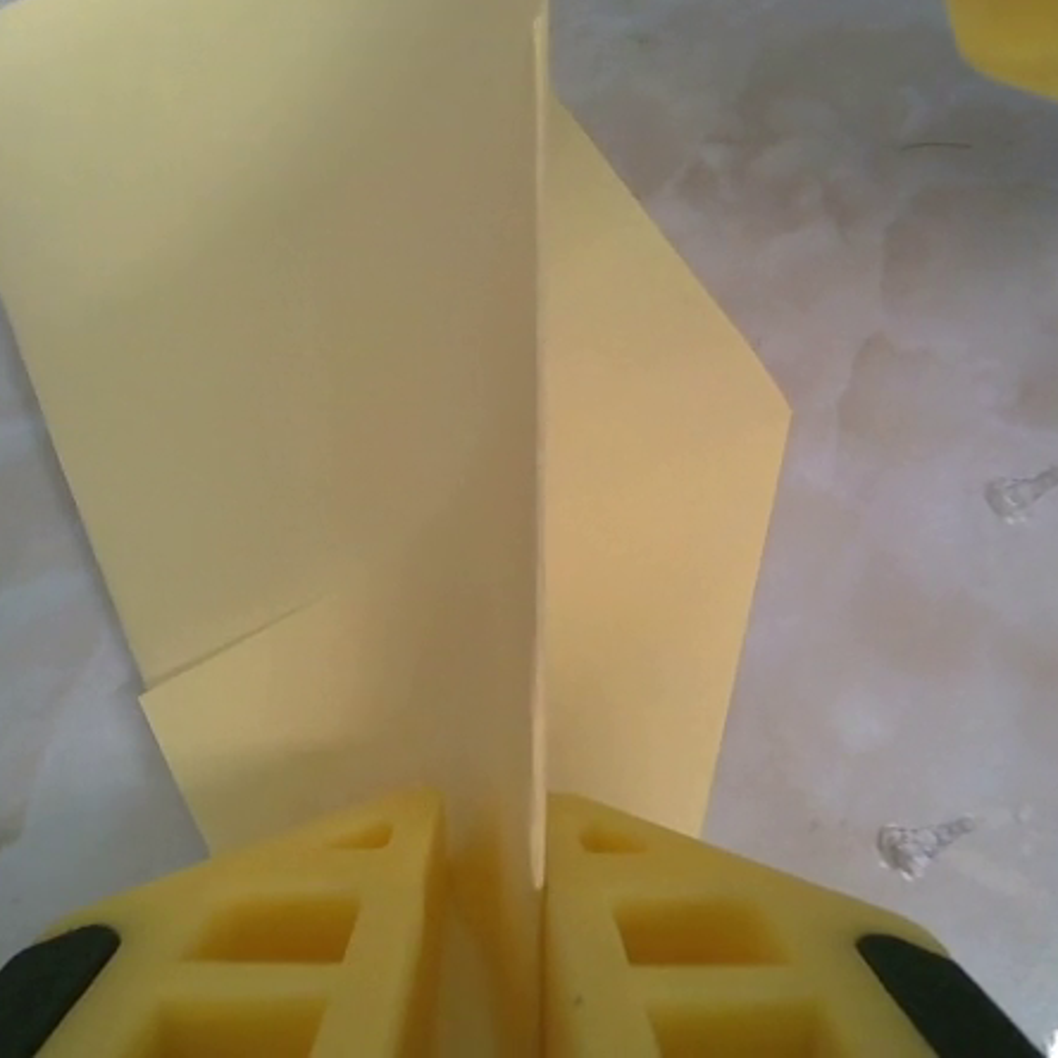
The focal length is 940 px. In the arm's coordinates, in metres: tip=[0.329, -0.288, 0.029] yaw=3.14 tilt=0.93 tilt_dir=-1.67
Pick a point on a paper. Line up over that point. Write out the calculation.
Paper: pixel (334, 391)
Spot straight below the gripper: (476, 848)
Error right in the picture ≈ -0.020 m
Error up in the picture ≈ 0.059 m
Picture right, in the arm's axes = (cos(yaw), sin(yaw)) = (cos(3.14), sin(3.14)) = (-1.000, 0.002)
Picture up, in the arm's axes = (-sin(yaw), cos(yaw)) = (-0.002, -1.000)
Move = error right × picture right + error up × picture up = -0.020 × (-1.000, 0.002) + 0.059 × (-0.002, -1.000) = (0.020, -0.059) m
Target = tip + move = (0.329, -0.288) + (0.020, -0.059) = (0.349, -0.347) m
Length of the move = √(0.020² + (-0.059)²) = 0.062 m
Lined up before moving (within 0.02 m)? 0.062 ≥ 0.02, so no
